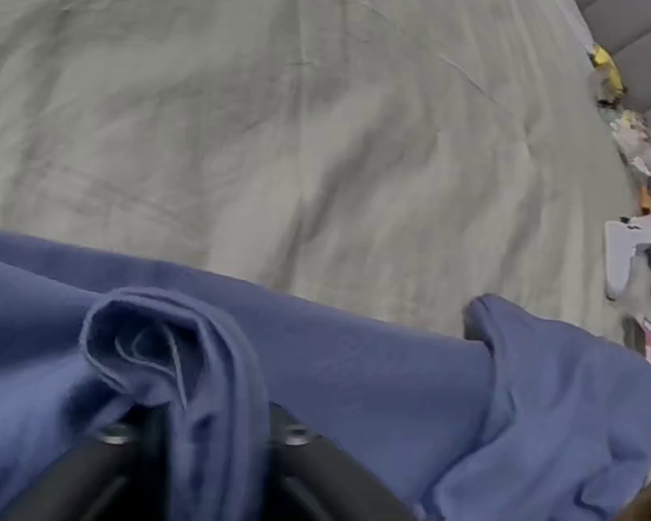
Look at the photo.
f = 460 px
| the spot at (175, 281) z-depth (millimeters) | 120 |
| the spot at (384, 150) z-depth (millimeters) | 226 |
| the spot at (535, 12) z-depth (millimeters) | 591 |
| the spot at (439, 236) z-depth (millimeters) | 242 |
| the spot at (70, 373) z-depth (millimeters) | 96 |
| the spot at (544, 37) z-depth (millimeters) | 565 |
